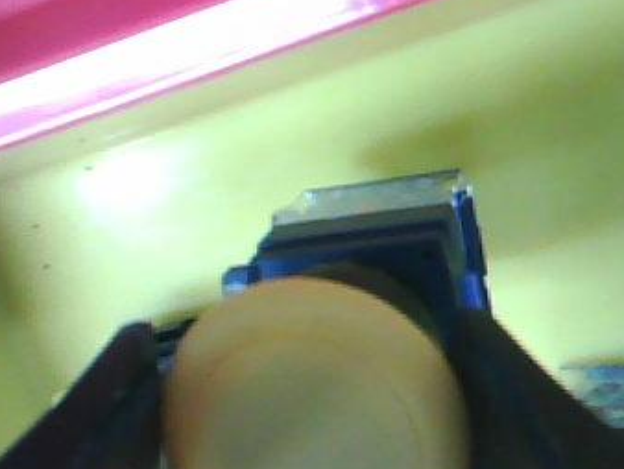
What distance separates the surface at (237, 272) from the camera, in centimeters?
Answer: 13.8
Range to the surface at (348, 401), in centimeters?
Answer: 10.0
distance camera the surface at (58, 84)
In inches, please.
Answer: 6.5
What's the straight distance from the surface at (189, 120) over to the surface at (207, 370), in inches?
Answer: 4.0
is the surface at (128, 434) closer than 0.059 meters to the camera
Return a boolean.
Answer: false
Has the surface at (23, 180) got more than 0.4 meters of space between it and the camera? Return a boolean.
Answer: false
